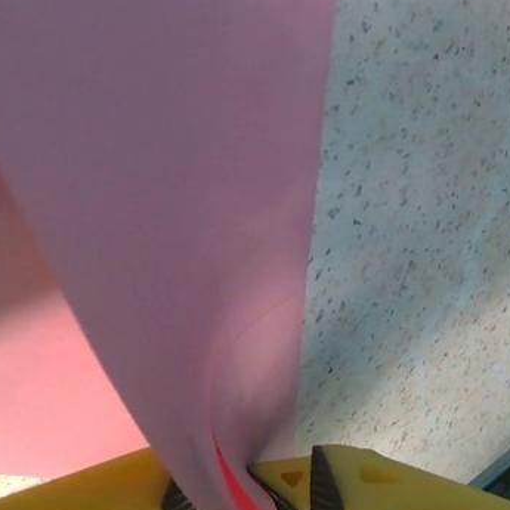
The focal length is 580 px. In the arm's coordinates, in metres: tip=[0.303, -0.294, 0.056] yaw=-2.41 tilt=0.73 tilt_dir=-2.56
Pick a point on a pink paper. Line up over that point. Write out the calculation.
Pink paper: pixel (11, 393)
Going straight down, the gripper lands at: (117, 337)
Error right in the picture ≈ -0.023 m
Error up in the picture ≈ -0.003 m
Picture right, in the arm's axes = (cos(yaw), sin(yaw)) = (cos(-2.41), sin(-2.41)) = (-0.744, -0.668)
Picture up, in the arm's axes = (-sin(yaw), cos(yaw)) = (0.668, -0.744)
Move = error right × picture right + error up × picture up = -0.023 × (-0.744, -0.668) + (-0.003) × (0.668, -0.744) = (0.015, 0.018) m
New position = tip + move = (0.303, -0.294) + (0.015, 0.018) = (0.318, -0.276) m
Distance to move = √(0.015² + 0.018²) = 0.023 m
Lined up already (within 0.02 m)? 0.023 ≥ 0.02, so no
